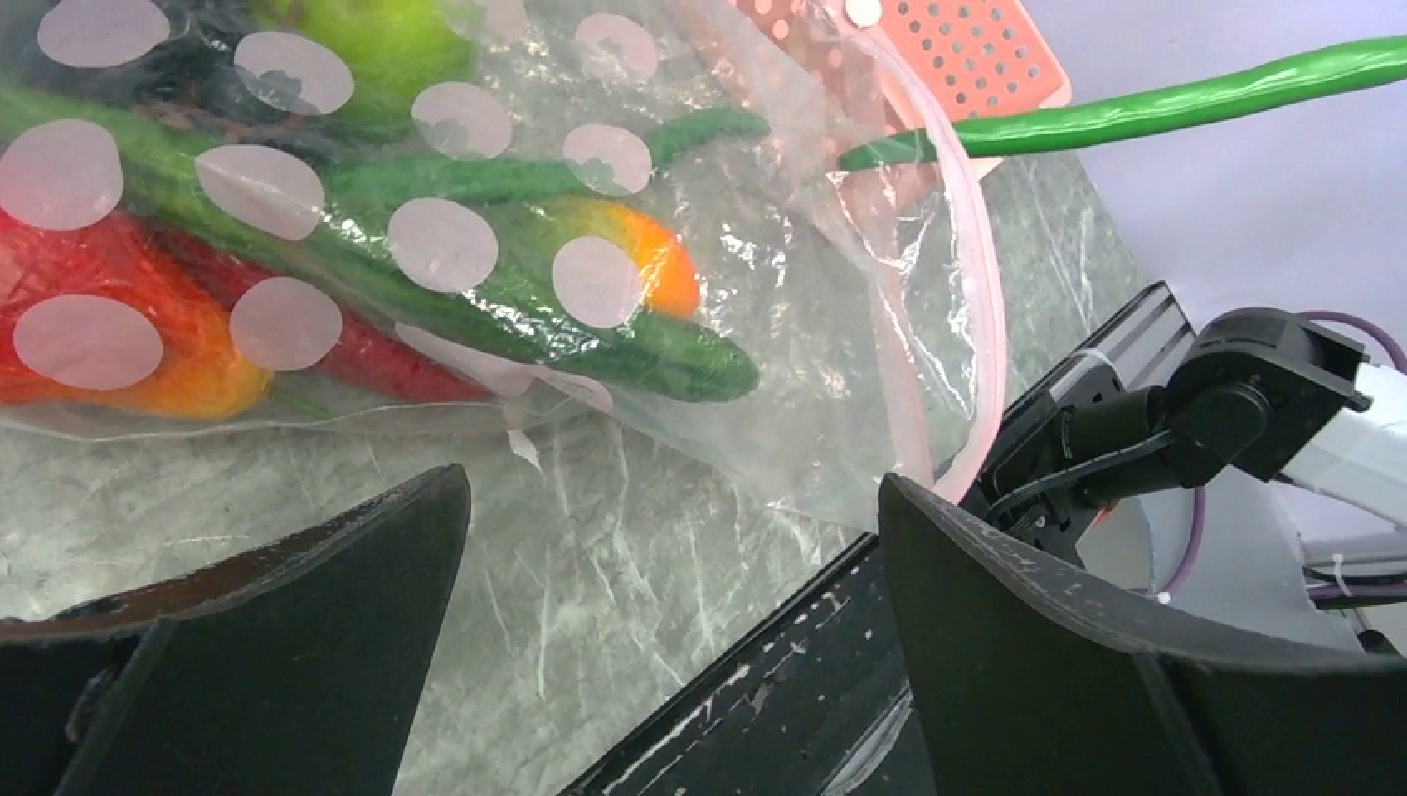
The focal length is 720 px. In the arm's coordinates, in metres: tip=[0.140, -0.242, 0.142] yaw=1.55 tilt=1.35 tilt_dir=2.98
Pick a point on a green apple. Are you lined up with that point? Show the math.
Green apple: at (394, 37)
Spot straight below the gripper: (473, 578)
Offset right in the image ≈ -0.070 m
Offset up in the image ≈ 0.133 m
Image right, in the arm's axes = (cos(yaw), sin(yaw)) = (cos(1.55), sin(1.55)) = (0.021, 1.000)
Image up, in the arm's axes = (-sin(yaw), cos(yaw)) = (-1.000, 0.021)
Move = offset right × image right + offset up × image up = -0.070 × (0.021, 1.000) + 0.133 × (-1.000, 0.021) = (-0.134, -0.067) m
Target = tip + move = (0.140, -0.242) + (-0.134, -0.067) = (0.006, -0.309) m
Length of the move = √((-0.134)² + (-0.067)²) = 0.150 m
Lined up (within 0.02 m)? 0.150 ≥ 0.02, so no
